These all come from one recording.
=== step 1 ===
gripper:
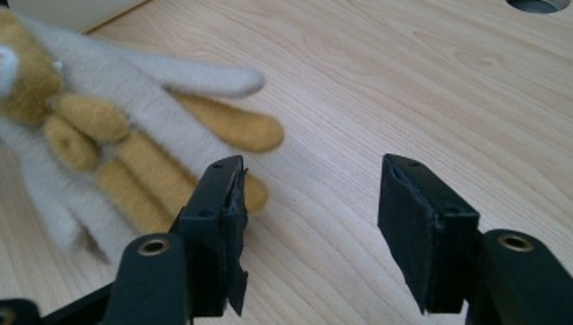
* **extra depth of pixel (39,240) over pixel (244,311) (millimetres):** 40
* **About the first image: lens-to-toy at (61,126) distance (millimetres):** 158
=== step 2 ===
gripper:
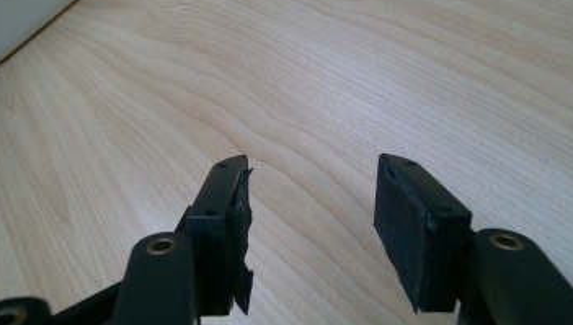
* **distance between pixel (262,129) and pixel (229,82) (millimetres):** 47
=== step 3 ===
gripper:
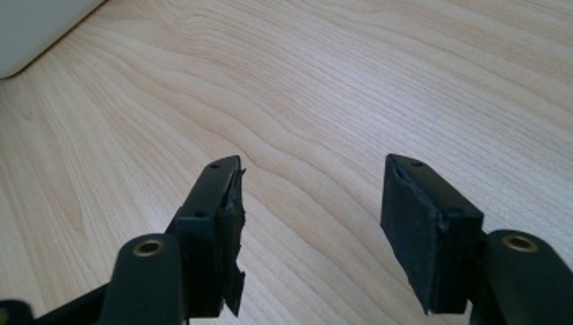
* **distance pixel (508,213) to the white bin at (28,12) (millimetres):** 392
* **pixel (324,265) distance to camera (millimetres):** 167
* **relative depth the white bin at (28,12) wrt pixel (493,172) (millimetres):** 146
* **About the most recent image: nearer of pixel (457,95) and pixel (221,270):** pixel (221,270)
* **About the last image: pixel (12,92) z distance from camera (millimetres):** 326
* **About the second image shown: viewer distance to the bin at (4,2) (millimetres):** 300
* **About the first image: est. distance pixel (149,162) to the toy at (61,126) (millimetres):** 42
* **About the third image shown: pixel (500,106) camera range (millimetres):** 175
